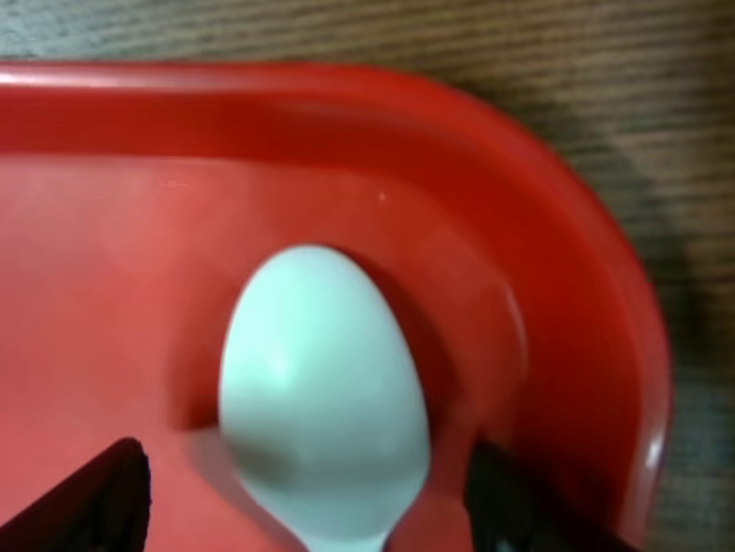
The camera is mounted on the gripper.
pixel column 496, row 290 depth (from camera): 3.6 inches
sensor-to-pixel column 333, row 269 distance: 3.5 inches
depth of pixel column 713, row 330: 3.7 inches
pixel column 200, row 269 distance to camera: 3.7 inches
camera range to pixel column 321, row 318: 3.4 inches
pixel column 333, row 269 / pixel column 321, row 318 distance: 0.3 inches
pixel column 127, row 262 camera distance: 3.7 inches
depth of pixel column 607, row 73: 3.3 inches
